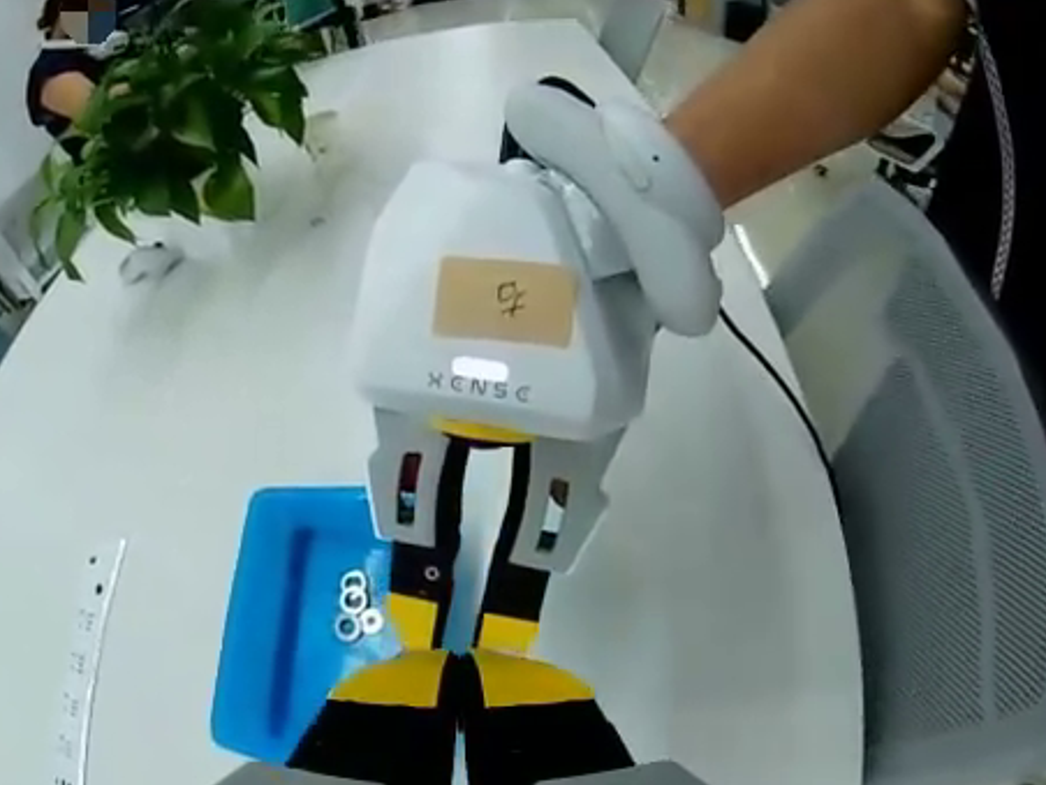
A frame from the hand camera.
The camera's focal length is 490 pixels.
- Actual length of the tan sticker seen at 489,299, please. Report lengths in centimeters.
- 2.6cm
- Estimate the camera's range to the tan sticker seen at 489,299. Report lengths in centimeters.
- 8.8cm
